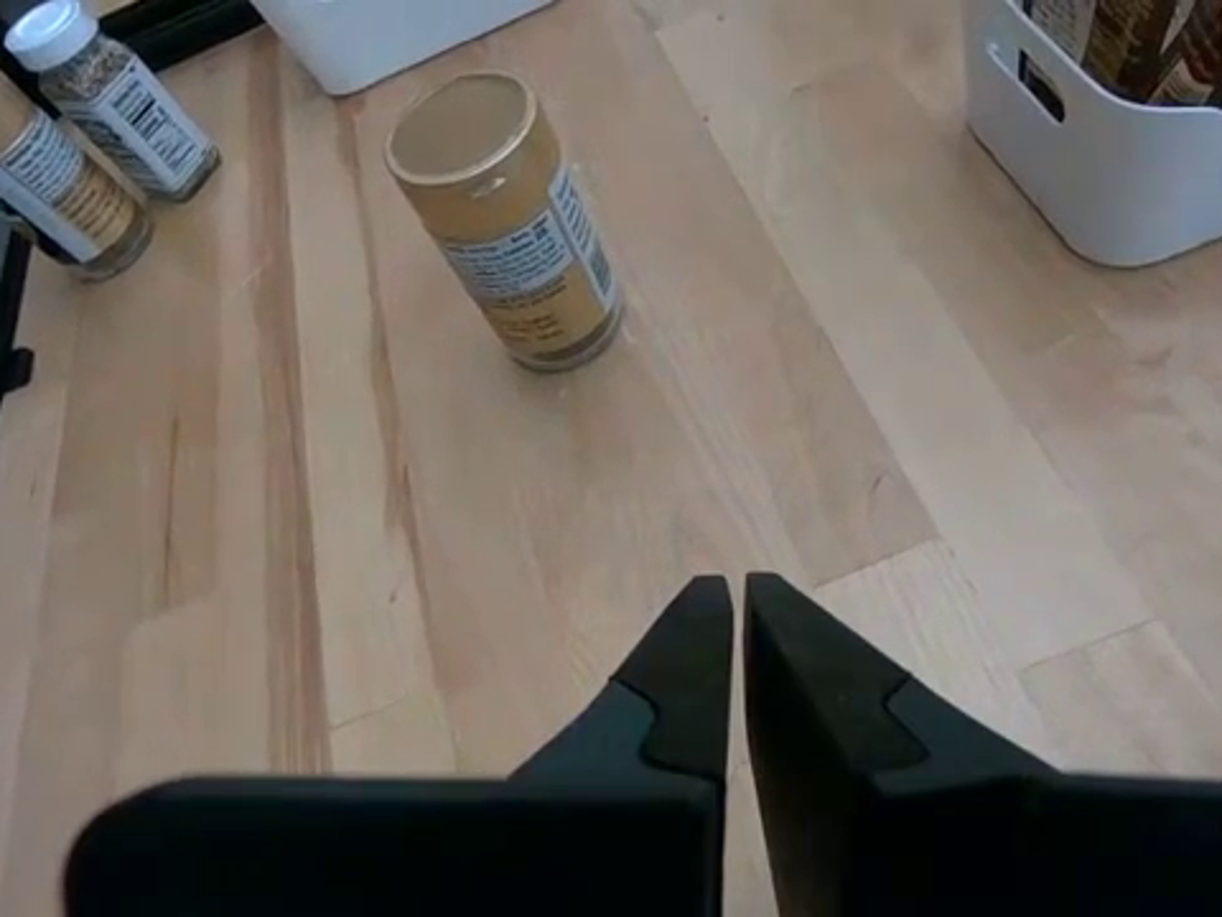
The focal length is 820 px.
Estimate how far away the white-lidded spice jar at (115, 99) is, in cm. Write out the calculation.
True span ≈ 4.9 cm
Edge pixels: (85, 130), (146, 68)
Span in the image = √((146 - 85)² + (130 - 68)²) = 87 px
Distance = focal length × true span / span in the image = 820 × 4.9 / 87 = 46.2 cm
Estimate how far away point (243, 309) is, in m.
0.442
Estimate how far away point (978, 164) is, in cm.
36.1
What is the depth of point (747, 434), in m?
0.323
